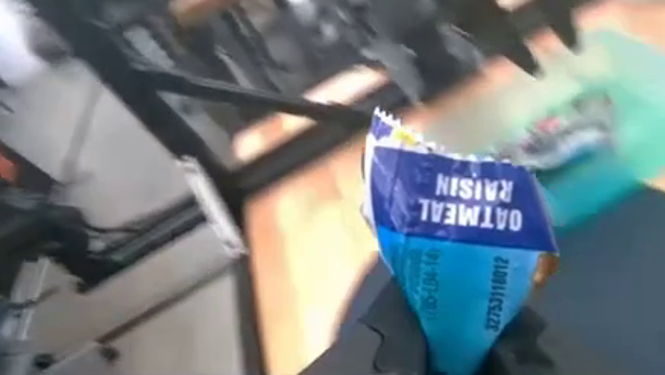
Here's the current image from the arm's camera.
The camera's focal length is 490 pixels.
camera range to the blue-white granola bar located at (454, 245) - 0.071 metres
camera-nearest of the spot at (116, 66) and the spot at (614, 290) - the spot at (614, 290)
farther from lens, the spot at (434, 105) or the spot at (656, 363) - the spot at (434, 105)
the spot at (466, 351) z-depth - 0.074 metres
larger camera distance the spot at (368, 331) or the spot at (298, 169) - the spot at (298, 169)
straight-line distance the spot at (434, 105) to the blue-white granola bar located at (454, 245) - 0.655 metres
